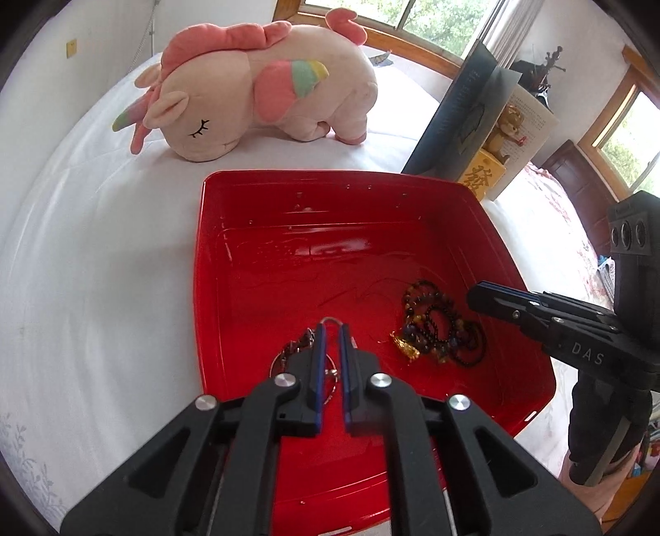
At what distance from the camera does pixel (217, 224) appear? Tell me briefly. 19.0 cm from the camera.
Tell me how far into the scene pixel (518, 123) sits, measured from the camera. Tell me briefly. Roughly 23.4 cm.
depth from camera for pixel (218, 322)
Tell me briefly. 16.9 cm.
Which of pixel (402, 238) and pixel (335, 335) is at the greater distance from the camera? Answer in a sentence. Pixel (402, 238) is the farther one.
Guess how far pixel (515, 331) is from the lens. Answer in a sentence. That's 19.0 cm.
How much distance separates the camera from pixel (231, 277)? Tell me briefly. About 19.2 cm from the camera.
